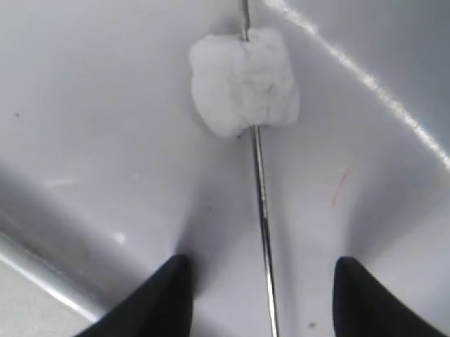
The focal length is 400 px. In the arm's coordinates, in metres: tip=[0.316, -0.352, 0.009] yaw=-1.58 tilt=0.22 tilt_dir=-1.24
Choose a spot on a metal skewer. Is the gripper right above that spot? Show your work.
Metal skewer: at (246, 15)
Going straight down, the gripper lands at: (259, 269)
Gap right in the image: about -0.003 m
Gap up in the image: about 0.076 m
Image right, in the arm's axes = (cos(yaw), sin(yaw)) = (cos(-1.58), sin(-1.58)) = (-0.009, -1.000)
Image up, in the arm's axes = (-sin(yaw), cos(yaw)) = (1.000, -0.009)
Move = gap right * image right + gap up * image up = -0.003 * (-0.009, -1.000) + 0.076 * (1.000, -0.009) = (0.076, 0.002) m
Target = tip + move = (0.316, -0.352) + (0.076, 0.002) = (0.392, -0.350) m
Length of the move = sqrt(0.076^2 + 0.002^2) = 0.076 m
Lined up (within 0.02 m)? 0.076 >= 0.02, so no
